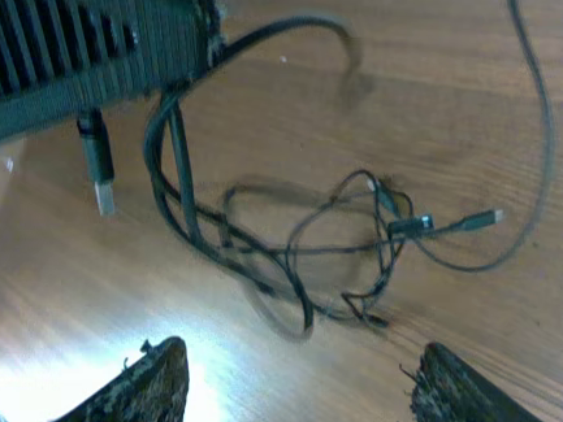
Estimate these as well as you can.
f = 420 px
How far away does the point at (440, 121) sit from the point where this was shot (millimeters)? 425 mm
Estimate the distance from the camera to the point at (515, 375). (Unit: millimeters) 349 mm
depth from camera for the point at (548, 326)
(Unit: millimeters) 343 mm
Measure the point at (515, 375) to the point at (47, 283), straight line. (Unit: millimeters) 695 mm
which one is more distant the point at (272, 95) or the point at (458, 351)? The point at (272, 95)
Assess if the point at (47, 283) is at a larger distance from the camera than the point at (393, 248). Yes
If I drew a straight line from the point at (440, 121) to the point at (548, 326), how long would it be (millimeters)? 217 mm
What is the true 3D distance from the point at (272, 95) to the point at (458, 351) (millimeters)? 369 mm
